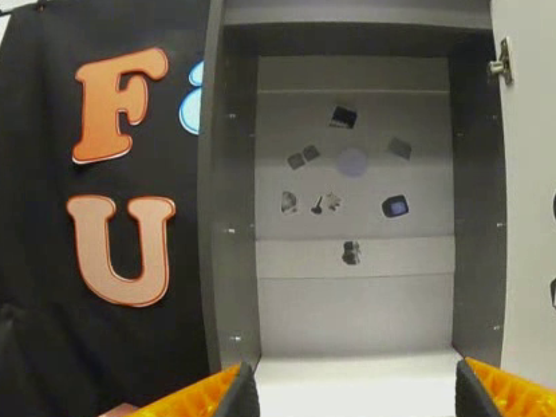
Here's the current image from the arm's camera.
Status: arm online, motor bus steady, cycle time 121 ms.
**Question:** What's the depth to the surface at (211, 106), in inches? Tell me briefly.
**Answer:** About 18.2 inches.

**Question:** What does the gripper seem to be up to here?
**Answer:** Reaching into an open cabinet

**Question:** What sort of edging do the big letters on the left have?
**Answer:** A thin contrasting outline

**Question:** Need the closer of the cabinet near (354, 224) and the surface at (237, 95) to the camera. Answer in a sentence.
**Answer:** The surface at (237, 95) is closer.

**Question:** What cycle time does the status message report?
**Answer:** The reported cycle time is 121 ms.

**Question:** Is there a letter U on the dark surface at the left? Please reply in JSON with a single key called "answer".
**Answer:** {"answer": "yes"}

